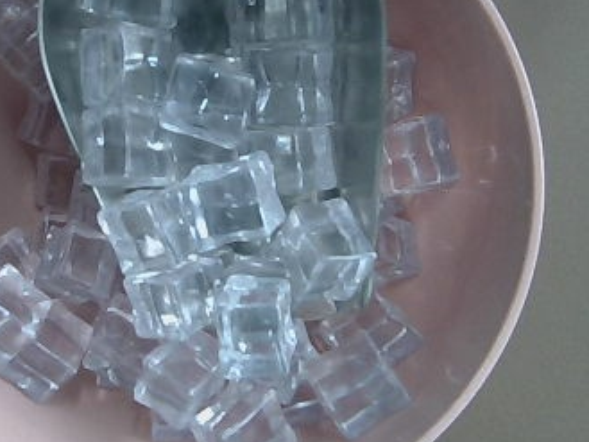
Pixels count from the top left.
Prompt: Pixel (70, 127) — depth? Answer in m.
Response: about 0.242m

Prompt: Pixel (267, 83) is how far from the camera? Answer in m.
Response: about 0.250m

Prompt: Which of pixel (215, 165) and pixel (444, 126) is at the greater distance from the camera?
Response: pixel (444, 126)

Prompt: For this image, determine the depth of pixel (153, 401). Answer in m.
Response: about 0.262m

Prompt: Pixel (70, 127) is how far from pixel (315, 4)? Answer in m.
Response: about 0.082m

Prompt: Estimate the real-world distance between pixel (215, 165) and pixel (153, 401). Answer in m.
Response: about 0.079m

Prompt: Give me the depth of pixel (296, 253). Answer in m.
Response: about 0.251m

